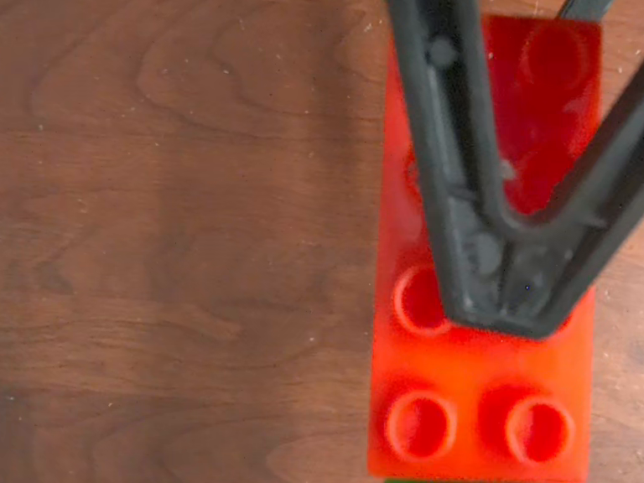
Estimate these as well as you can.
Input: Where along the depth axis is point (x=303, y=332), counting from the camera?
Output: That's 226 mm.
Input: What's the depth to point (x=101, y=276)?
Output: Around 247 mm.
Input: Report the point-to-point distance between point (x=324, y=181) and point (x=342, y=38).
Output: approx 53 mm
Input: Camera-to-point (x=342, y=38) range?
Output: Around 230 mm.
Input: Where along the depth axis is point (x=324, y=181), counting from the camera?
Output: The camera is 228 mm from point (x=324, y=181).
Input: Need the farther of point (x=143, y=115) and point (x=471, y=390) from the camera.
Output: It's point (x=143, y=115).
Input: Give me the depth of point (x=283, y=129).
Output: About 233 mm from the camera.
